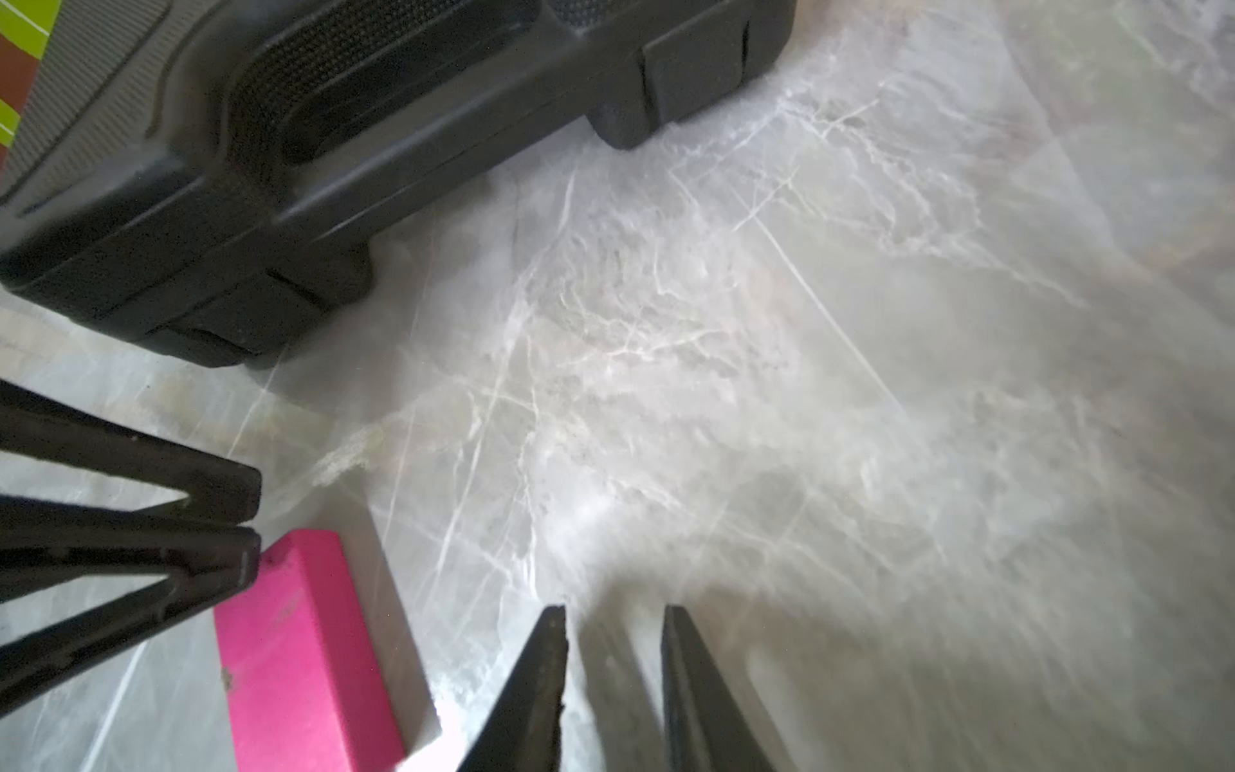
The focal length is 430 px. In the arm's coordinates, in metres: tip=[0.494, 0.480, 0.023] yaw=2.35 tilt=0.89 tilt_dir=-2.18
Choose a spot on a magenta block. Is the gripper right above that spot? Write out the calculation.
Magenta block: pixel (302, 679)
Spot straight below the gripper: (623, 629)
Offset right in the image ≈ -0.076 m
Offset up in the image ≈ -0.011 m
Image right, in the arm's axes = (cos(yaw), sin(yaw)) = (cos(2.35), sin(2.35)) = (-0.703, 0.711)
Image up, in the arm's axes = (-sin(yaw), cos(yaw)) = (-0.711, -0.703)
Move = offset right × image right + offset up × image up = -0.076 × (-0.703, 0.711) + (-0.011) × (-0.711, -0.703) = (0.061, -0.046) m
Goal = tip + move = (0.494, 0.480) + (0.061, -0.046) = (0.555, 0.434) m
Distance to move = √(0.061² + (-0.046)²) = 0.076 m
Lined up (within 0.02 m)? 0.076 ≥ 0.02, so no
